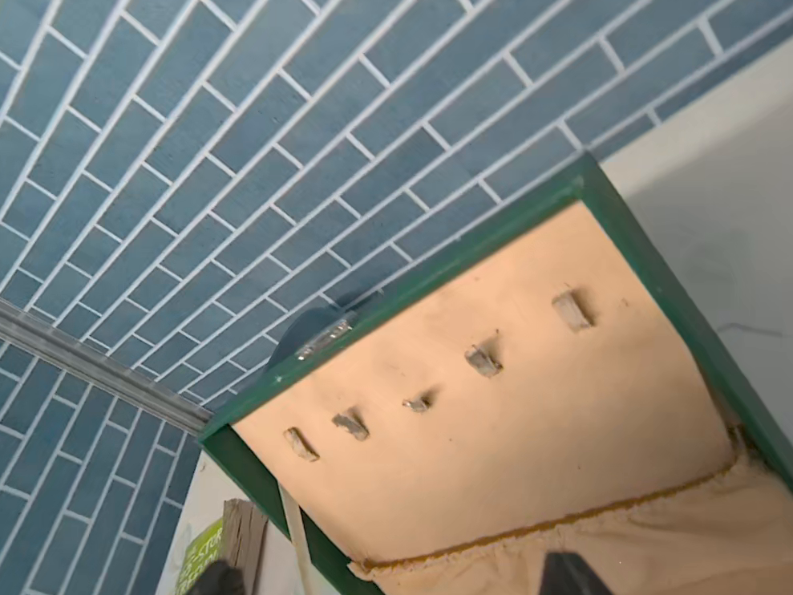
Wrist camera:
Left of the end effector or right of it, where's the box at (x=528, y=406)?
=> Right
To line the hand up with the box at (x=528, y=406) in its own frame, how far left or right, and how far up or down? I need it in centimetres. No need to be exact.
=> Right: 6 centimetres, down: 6 centimetres
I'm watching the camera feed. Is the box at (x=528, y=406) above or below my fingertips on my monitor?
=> Above
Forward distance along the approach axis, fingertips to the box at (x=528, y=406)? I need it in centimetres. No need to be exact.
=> About 12 centimetres
